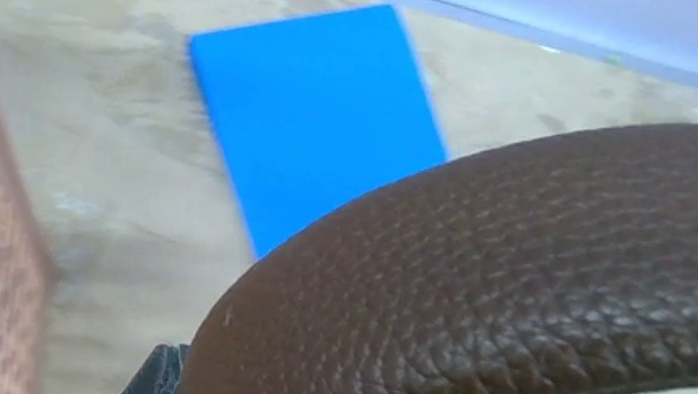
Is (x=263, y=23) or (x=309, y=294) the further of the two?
(x=263, y=23)

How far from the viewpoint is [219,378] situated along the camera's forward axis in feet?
0.24

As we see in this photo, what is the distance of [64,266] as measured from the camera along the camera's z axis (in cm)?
42.0

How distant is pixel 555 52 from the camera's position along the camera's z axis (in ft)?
1.97

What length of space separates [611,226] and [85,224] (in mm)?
417

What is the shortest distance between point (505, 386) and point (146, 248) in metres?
0.40

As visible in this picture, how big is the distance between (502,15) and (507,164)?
0.56 m

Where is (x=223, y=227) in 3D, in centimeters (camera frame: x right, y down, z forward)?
(-8.5, 2.1, 46.0)

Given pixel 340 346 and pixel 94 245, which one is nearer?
pixel 340 346

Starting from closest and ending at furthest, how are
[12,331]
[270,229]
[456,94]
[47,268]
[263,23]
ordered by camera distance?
[12,331] < [47,268] < [270,229] < [263,23] < [456,94]

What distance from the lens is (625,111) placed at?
59.7cm

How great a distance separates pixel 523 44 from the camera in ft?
1.95

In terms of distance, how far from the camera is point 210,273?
0.45 meters

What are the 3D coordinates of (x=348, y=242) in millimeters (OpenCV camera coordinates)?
(0, 5, 75)

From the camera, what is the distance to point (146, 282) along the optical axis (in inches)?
17.00

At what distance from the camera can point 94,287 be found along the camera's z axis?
16.56 inches

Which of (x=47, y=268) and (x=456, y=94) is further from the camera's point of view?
(x=456, y=94)

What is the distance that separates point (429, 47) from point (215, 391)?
515mm

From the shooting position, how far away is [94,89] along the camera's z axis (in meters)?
0.47

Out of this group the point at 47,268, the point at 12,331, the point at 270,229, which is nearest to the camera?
the point at 12,331

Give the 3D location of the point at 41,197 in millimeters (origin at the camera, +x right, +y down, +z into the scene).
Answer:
(-200, 0, 431)

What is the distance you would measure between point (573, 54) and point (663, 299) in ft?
1.90
